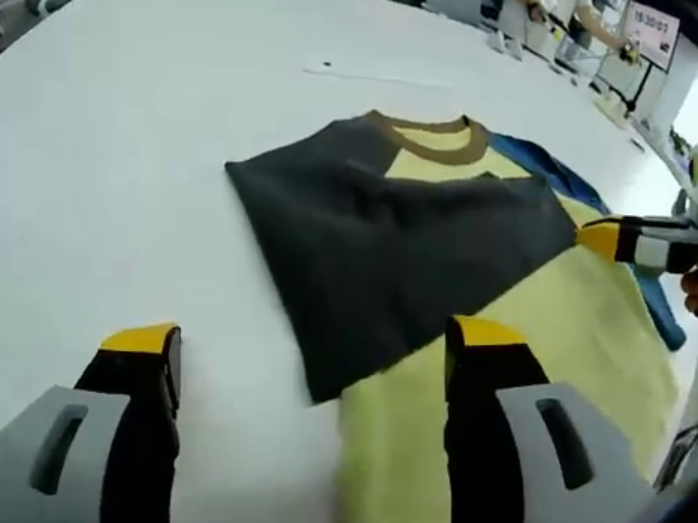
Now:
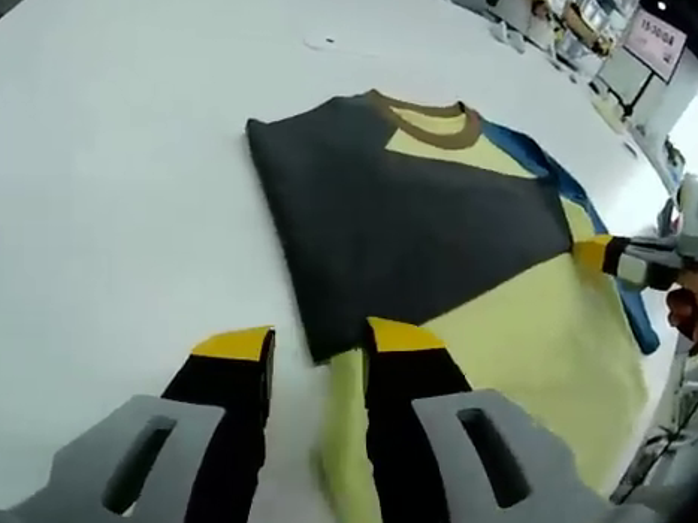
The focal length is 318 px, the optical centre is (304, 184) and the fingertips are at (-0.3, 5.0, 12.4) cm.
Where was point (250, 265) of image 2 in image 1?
[243, 301]
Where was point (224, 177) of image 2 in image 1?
[216, 212]
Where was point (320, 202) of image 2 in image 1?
[320, 231]
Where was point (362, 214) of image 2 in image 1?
[366, 239]
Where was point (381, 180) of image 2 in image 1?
[386, 202]
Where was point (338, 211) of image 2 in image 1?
[340, 238]
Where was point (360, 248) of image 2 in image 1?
[365, 275]
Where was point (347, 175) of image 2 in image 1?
[349, 200]
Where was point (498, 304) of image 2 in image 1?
[514, 316]
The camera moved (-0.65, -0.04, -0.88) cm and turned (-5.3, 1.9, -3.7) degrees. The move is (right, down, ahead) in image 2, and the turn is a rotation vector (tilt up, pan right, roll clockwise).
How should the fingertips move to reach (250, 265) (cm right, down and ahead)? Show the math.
Same point in image 1: (243, 301)
Lens distortion: too large to triangulate
Estimated depth ~ 15.3 cm
Right of the camera = (x - centre x) * depth / focal length = (250 - 304) * 15.3 / 318 = -2.6 cm
Down from the camera = (y - centre y) * depth / focal length = (265 - 184) * 15.3 / 318 = 3.9 cm
From the fingertips = (right, down, depth) - fingertips = (-2.6, 3.9, 15.3) - (-0.3, 5.0, 12.4) = (-2.3, -1.1, 2.9) cm
Would the fingertips close on that exact spot? no
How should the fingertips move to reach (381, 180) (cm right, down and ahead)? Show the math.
Same point in image 1: (386, 202)
Lens distortion: small
Without the rotation = (386, 202) rotated by (5.3, -1.9, 3.7) degrees = (374, 177)
Shift in x = 374 - 381 = -7 px, too small to triangulate
Estimated depth ~ 20.8 cm
Right of the camera ~ 5.2 cm
Down from the camera ~ -0.3 cm
From the fingertips = (right, down, depth) - fingertips = (5.2, -0.3, 20.8) - (-0.3, 5.0, 12.4) = (5.5, -5.3, 8.4) cm
Would the fingertips close on that exact spot? no
